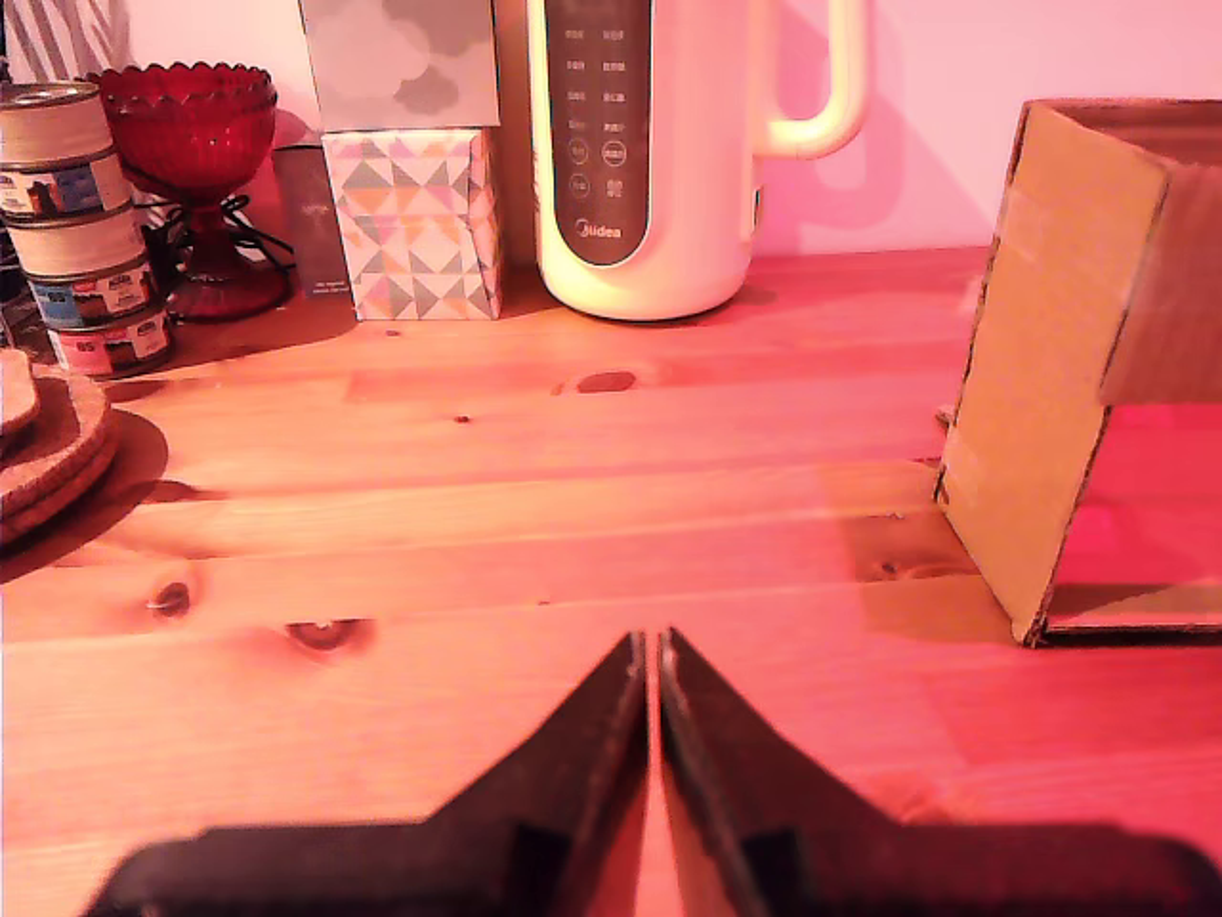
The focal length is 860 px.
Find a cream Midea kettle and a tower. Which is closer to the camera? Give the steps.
Cream Midea kettle: at (657, 153), depth ~ 51.0 cm
Tower: at (1072, 383), depth ~ 28.4 cm
Depths: 28.4 < 51.0
Closer: tower
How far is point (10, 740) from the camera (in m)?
0.289
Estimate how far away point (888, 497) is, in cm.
39.4
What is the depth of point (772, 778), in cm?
8.4
